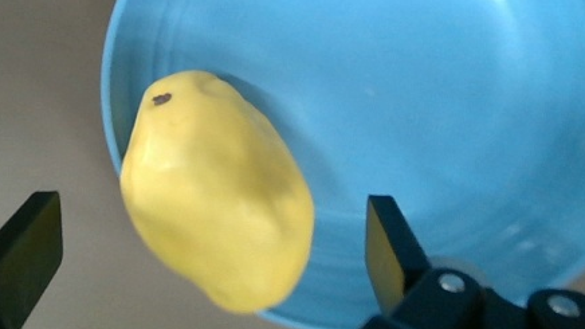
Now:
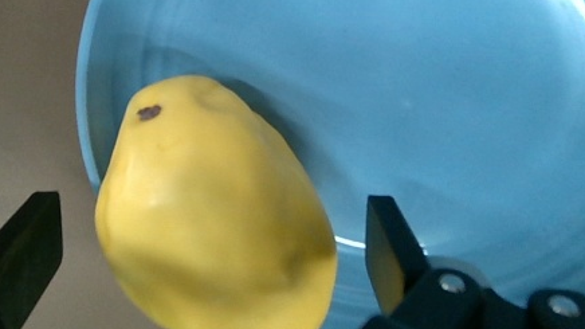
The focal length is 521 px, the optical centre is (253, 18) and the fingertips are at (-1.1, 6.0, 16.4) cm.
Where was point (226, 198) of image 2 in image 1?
[224, 164]
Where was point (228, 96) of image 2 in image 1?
[224, 86]
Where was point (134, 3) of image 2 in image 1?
[148, 13]
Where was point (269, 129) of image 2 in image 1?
[256, 113]
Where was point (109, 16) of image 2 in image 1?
[127, 25]
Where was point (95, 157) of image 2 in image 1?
[116, 138]
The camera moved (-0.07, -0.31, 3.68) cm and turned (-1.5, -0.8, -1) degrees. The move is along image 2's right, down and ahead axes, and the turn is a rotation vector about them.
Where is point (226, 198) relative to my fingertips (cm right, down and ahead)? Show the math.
Match in image 1: (224, 164)
Lens distortion: small
Corrected for the turn = (224, 164) rotated by (1.5, 0.8, 1) degrees = (229, 149)
Parallax in y = 149 - 198 = -49 px
Pixels from centre = 149 - 18 = 131 px
Depth = (focal length * move down - pixels from centre * move ahead) / parallax = (521 * (-0.31) - 131 * 3.68) / (-49) = (-161.51 - 482.08) / (-49) = -643.59 / (-49) = 13.1 cm
Right of the camera = (x - centre x) * depth / focal length = (226 - 253) * 13.1 / 521 = -0.7 cm
Down from the camera = (y - centre y) * depth / focal length = (198 - 18) * 13.1 / 521 = 4.5 cm
Offset = (right, down, depth) - fingertips = (-0.7, 4.5, 13.1) - (-1.1, 6.0, 16.4) = (0.4, -1.5, -3.3) cm
Between the fingers? maybe
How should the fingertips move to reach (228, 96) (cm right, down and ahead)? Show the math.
Match in image 1: (224, 86)
Lens distortion: small
Corrected for the turn = (224, 86) rotated by (1.5, 0.8, 1) degrees = (230, 72)
Parallax in y = 72 - 96 = -24 px
Pixels from centre = 72 - 18 = 54 px
Depth = (focal length * move down - pixels from centre * move ahead) / parallax = (521 * (-0.31) - 54 * 3.68) / (-24) = (-161.51 - 198.72) / (-24) = -360.23 / (-24) = 15.0 cm
Right of the camera = (x - centre x) * depth / focal length = (228 - 253) * 15.0 / 521 = -0.7 cm
Down from the camera = (y - centre y) * depth / focal length = (96 - 18) * 15.0 / 521 = 2.2 cm
Offset = (right, down, depth) - fingertips = (-0.7, 2.2, 15.0) - (-1.1, 6.0, 16.4) = (0.4, -3.8, -1.4) cm
Between the fingers? no
